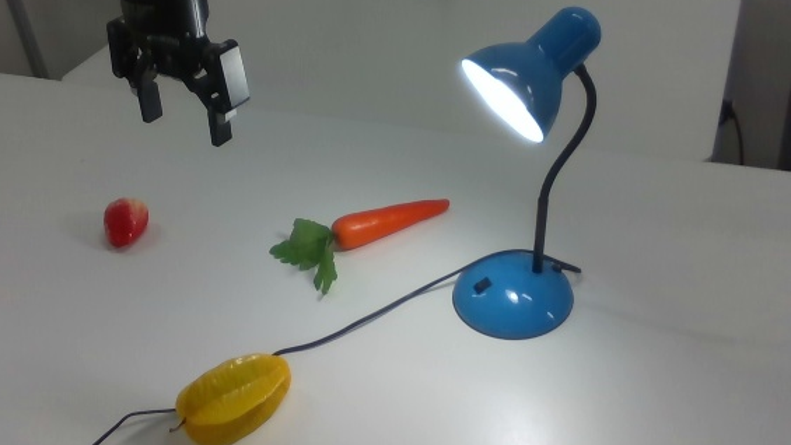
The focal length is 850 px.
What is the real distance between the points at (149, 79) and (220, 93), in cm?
11.2
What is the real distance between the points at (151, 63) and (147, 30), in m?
0.063
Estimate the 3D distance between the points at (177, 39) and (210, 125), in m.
0.084
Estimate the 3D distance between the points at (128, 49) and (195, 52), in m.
0.101
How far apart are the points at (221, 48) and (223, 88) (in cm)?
3.6
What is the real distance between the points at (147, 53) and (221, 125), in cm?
9.3
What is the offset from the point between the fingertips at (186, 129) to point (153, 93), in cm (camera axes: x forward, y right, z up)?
1.0, -3.5, 3.6
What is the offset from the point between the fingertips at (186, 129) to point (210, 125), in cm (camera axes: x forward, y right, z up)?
-4.3, 3.0, 0.2
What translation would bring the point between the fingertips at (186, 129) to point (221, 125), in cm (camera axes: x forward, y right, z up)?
-4.5, 4.0, 0.2
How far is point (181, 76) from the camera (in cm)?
76.1
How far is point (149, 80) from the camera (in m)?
0.825
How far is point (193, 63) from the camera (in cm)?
75.5
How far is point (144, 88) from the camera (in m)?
0.823
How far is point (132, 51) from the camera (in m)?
0.817
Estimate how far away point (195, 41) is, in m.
0.744
